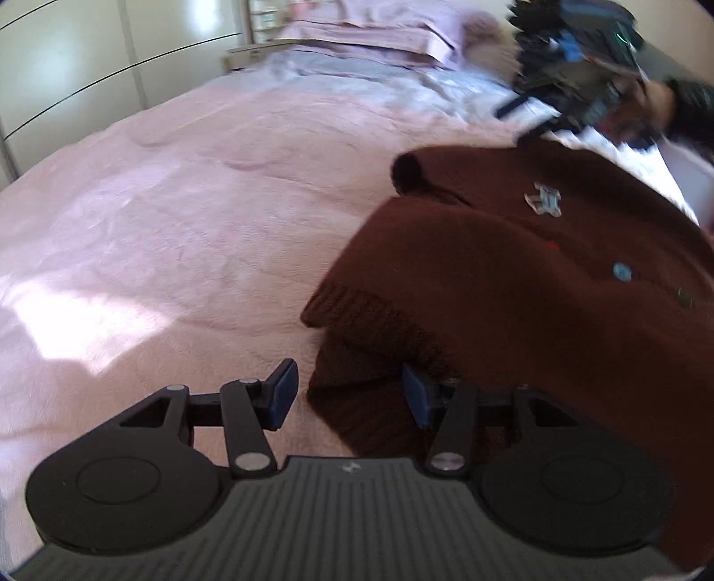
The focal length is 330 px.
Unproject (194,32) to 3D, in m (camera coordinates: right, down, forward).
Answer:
(-0.985, -1.604, 1.474)

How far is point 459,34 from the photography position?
780 millimetres

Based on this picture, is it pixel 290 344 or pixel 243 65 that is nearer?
pixel 290 344

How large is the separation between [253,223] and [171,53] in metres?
2.02

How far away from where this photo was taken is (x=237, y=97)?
0.77 meters

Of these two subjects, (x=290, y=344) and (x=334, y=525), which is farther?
(x=290, y=344)

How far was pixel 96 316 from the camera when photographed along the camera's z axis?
23.9cm

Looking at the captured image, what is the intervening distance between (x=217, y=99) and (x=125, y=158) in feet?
1.21

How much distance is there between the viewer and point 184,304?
0.820 feet

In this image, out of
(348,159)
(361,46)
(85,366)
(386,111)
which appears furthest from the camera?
(361,46)

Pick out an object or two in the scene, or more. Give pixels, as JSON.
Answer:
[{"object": "dark brown-red sweater", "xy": [512, 267]}, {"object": "light blue button", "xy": [621, 271]}]

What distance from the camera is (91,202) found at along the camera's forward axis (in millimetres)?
400

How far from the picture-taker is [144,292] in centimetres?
26.0

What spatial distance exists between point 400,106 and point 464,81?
30.4cm

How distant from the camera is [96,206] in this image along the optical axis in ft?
1.28

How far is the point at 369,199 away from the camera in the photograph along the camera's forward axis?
0.35 metres

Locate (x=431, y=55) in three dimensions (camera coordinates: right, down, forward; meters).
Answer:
(0.238, -0.676, 0.782)

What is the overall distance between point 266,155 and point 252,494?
0.47m
